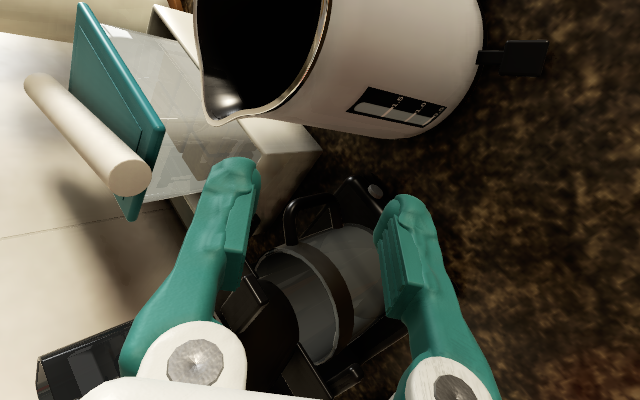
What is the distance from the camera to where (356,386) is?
45.8 centimetres

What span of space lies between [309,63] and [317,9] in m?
0.184

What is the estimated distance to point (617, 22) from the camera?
242mm

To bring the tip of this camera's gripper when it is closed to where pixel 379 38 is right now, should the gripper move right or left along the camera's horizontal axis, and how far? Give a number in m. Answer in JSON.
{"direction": "right", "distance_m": 0.034}

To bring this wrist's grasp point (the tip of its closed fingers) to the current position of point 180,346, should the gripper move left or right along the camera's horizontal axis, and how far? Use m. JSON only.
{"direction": "left", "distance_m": 0.025}

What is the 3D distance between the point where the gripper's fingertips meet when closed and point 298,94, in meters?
0.093

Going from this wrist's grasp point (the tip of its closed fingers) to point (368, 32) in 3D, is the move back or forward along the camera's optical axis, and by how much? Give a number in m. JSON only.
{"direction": "forward", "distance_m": 0.065}

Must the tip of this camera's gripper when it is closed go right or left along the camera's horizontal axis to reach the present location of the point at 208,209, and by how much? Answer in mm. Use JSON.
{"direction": "left", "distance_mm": 31}

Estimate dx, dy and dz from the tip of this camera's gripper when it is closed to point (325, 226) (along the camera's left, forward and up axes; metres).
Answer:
(-0.006, 0.286, -0.030)

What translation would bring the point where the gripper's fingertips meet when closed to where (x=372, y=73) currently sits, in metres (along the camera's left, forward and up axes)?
(-0.032, 0.085, 0.078)

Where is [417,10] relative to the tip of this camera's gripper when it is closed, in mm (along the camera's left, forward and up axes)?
(-60, 90, 119)

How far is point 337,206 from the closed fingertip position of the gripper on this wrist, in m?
0.235

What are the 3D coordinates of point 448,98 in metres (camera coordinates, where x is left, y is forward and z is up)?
(-0.106, 0.283, 0.084)

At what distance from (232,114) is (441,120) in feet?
0.629

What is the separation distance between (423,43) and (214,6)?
0.147 meters

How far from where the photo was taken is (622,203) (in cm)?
25.5

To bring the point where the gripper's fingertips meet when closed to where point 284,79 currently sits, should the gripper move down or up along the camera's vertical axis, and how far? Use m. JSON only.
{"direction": "up", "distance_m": 0.110}

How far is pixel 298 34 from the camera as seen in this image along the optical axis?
322 mm

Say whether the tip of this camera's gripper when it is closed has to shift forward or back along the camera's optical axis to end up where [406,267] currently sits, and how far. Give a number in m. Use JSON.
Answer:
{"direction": "back", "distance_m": 0.027}

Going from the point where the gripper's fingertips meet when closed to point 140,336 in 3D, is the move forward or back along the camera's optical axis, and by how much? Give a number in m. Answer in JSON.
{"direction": "back", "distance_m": 0.060}
